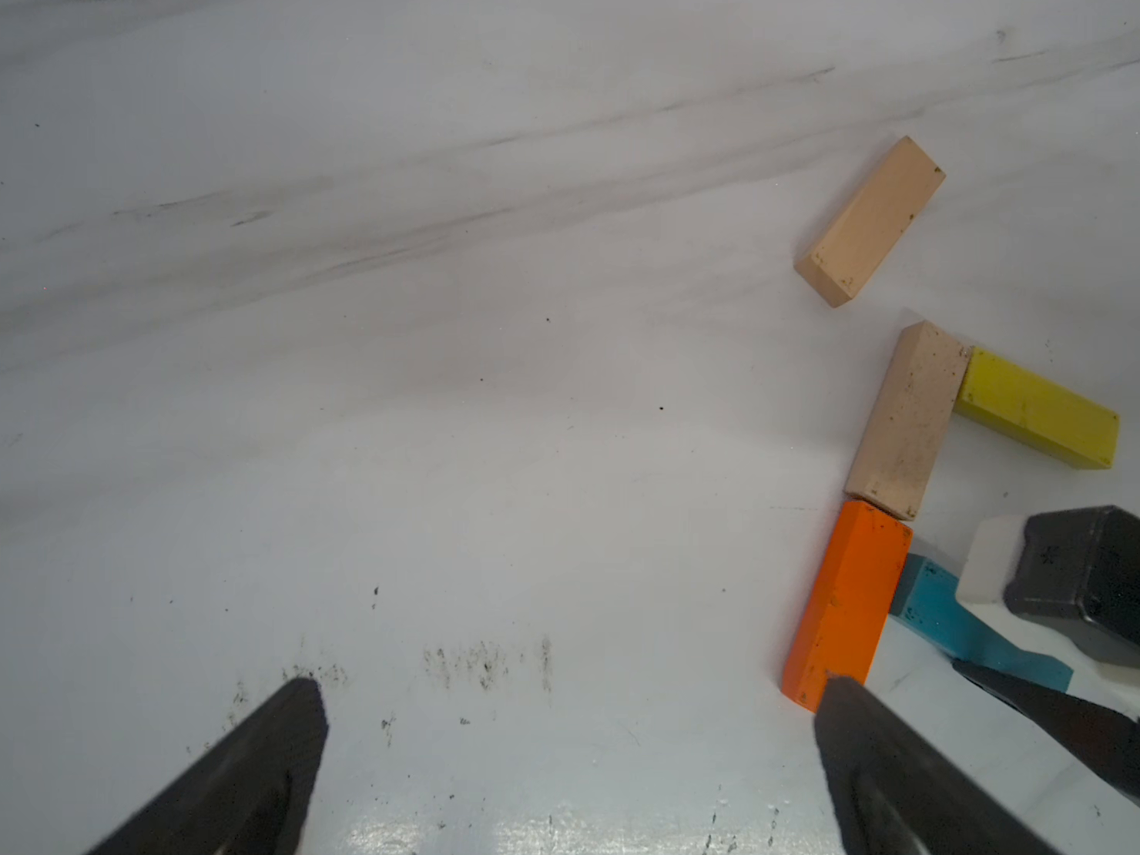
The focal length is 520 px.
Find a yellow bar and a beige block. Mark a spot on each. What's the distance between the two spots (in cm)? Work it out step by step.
Yellow bar: pixel (1019, 404), depth ≈ 25.4 cm
Beige block: pixel (890, 471), depth ≈ 23.8 cm
Offset in the image plane ≈ 7.9 cm
Depth offset = 25.4 − 23.8 = 1.6 cm
Total distance = √(offset in the image plane² + depth offset²) = √(7.9² + 1.6²) = 8.1 cm
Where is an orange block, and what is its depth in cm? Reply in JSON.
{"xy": [834, 648], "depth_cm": 22.5}
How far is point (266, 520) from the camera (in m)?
0.210
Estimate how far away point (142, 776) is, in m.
0.193
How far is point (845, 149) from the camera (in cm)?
27.5
